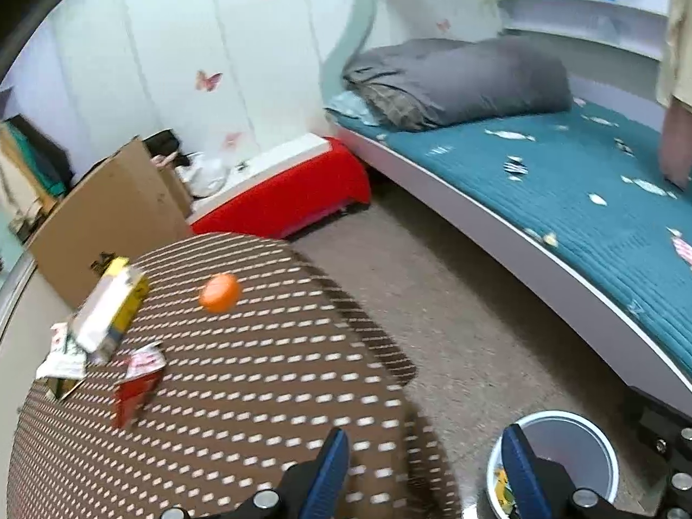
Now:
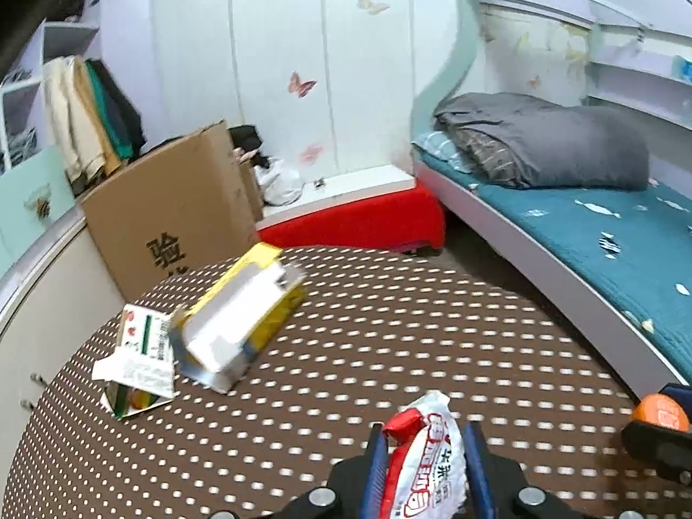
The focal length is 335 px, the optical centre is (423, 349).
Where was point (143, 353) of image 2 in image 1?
[64, 353]
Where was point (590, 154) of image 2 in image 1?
[499, 84]
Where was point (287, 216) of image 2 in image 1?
[214, 205]
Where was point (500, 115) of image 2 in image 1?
[401, 64]
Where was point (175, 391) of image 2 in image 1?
[86, 373]
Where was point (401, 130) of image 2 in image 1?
[314, 98]
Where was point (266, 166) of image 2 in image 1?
[188, 163]
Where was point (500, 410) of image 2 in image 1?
[226, 337]
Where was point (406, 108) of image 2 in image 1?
[314, 76]
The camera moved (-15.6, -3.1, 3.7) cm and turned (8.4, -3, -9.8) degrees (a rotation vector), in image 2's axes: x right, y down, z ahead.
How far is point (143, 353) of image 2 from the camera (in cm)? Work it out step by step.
In image 1: (64, 353)
Lens distortion: too large to triangulate
Estimated depth: about 16.7 cm
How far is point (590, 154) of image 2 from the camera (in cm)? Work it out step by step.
In image 1: (499, 84)
Lens distortion: too large to triangulate
Estimated depth: about 101.9 cm
